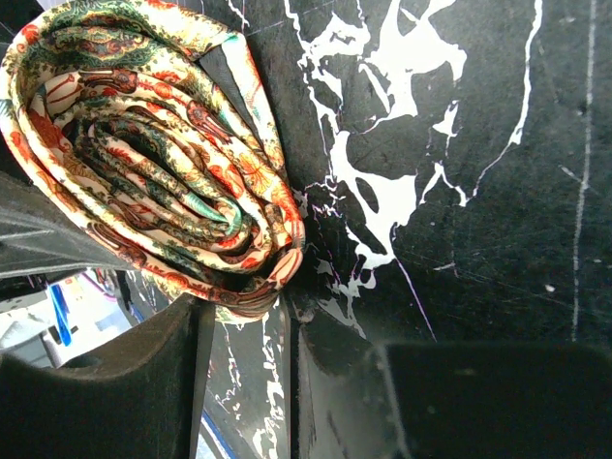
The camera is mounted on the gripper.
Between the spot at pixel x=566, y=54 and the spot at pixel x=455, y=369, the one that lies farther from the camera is the spot at pixel x=566, y=54.
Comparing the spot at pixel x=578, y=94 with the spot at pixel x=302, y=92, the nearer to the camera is the spot at pixel x=578, y=94.
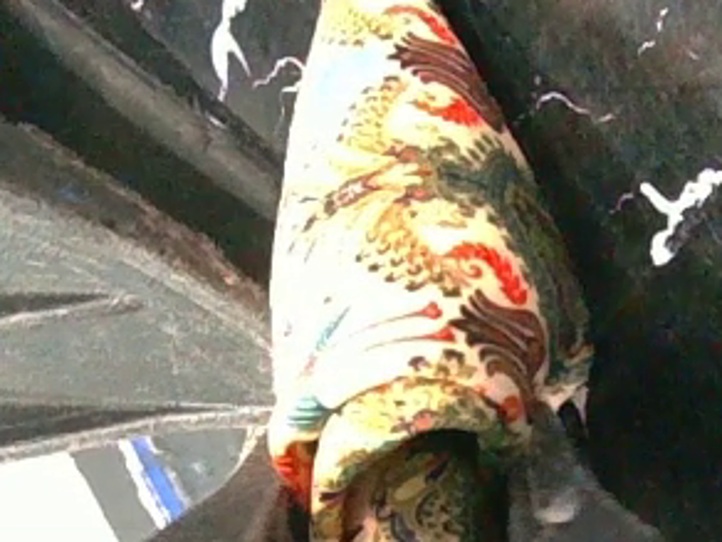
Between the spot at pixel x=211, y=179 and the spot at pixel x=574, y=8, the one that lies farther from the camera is the spot at pixel x=211, y=179.
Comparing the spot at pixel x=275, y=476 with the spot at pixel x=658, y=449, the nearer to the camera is the spot at pixel x=275, y=476.
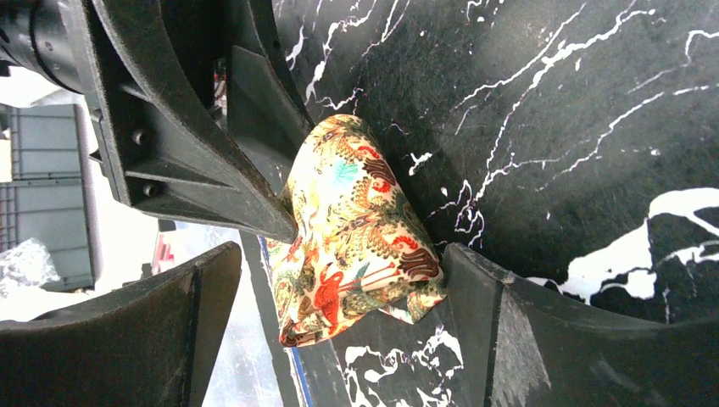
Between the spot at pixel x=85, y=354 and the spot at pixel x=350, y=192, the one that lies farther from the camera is the spot at pixel x=350, y=192.
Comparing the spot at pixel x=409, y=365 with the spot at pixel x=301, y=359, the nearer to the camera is the spot at pixel x=409, y=365.
